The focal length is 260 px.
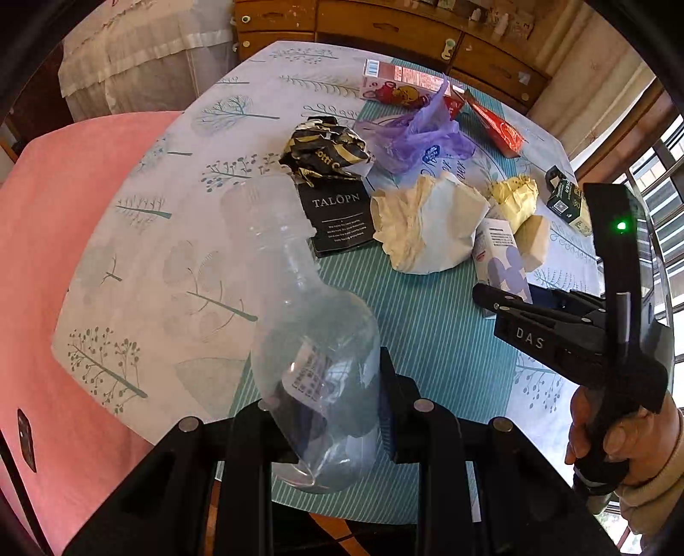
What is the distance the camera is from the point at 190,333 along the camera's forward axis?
0.601ft

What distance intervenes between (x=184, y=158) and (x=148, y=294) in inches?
6.30

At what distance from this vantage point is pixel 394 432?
7.1 cm

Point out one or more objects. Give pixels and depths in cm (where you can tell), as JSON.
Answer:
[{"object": "black TALOPN card", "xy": [337, 218], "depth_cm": 21.9}, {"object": "black-gold wrapper", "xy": [324, 149], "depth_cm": 18.3}, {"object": "pink seat", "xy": [43, 256]}, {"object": "clear plastic bottle", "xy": [299, 308]}]

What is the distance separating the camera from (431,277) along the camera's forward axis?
0.716 feet

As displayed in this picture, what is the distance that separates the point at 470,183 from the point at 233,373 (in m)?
0.31

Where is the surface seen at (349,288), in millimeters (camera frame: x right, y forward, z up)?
(7, 208, 1)

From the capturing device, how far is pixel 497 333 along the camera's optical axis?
13.9 cm

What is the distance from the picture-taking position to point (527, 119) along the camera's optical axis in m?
0.35

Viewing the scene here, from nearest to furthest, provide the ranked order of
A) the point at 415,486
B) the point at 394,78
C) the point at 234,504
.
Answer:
the point at 234,504 → the point at 415,486 → the point at 394,78

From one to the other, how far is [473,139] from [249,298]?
1.142 ft

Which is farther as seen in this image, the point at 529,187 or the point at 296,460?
the point at 529,187

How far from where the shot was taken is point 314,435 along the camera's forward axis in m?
0.07

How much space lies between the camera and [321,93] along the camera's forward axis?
0.29 metres

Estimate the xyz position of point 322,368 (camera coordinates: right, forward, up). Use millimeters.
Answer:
(-5, 78, -24)

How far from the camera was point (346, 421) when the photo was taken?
0.265ft

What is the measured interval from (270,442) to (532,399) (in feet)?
0.83

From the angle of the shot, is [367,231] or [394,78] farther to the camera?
[394,78]
